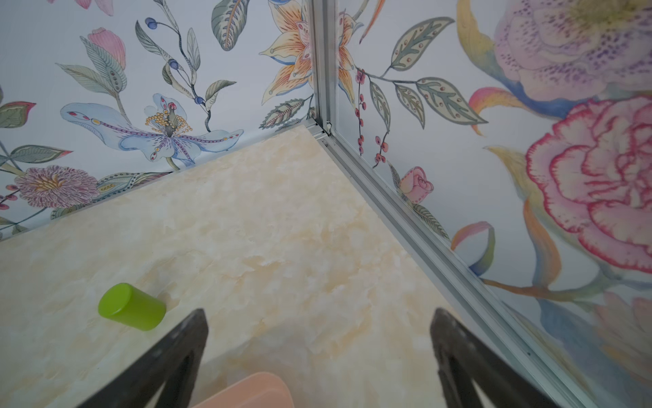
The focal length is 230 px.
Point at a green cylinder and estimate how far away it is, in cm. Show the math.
Location: (132, 306)
Edges: (103, 295), (163, 317)
Size in pixels = √((163 − 103)² + (317 − 295)²) = 64 px
True size ≈ 6.2 cm
Depth = focal length × true size ÷ size in pixels = 230 × 6.2 ÷ 64 = 22.3 cm
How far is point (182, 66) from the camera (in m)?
0.338
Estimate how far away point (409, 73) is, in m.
0.277
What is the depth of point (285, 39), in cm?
38.2
